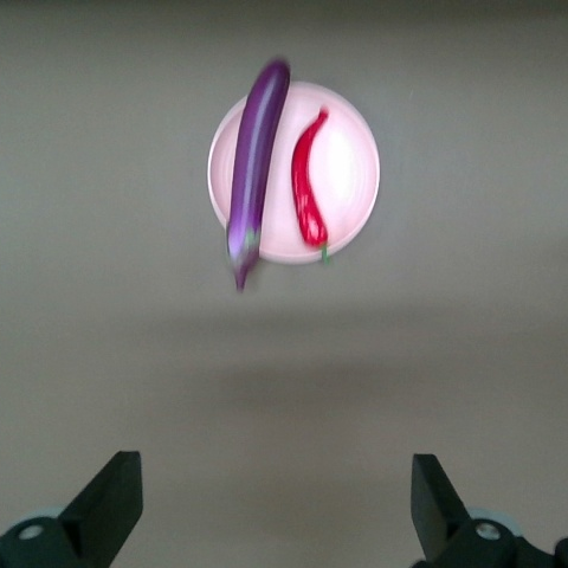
Tell me the along-axis distance from the gripper's tips to the eggplant located at [256, 165]. In mm, please. Reply in plain English. -> About 353 millimetres along the axis.
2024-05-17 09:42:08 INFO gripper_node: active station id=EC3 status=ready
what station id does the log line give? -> the station id is EC3.
lateral offset of the eggplant located at [256, 165] from the gripper fingers in mm? Reply in plain English. -> 47 millimetres to the left, roughly.
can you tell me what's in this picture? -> a long purple eggplant and a red chili pepper are lying on a round pink plate on a plain grayish surface, with two dark gripper fingers at the bottom corners.
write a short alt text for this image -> an eggplant and a red chili on a pink plate, seen from above by a gripper.
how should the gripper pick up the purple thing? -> gently, around the middle, across its narrow width
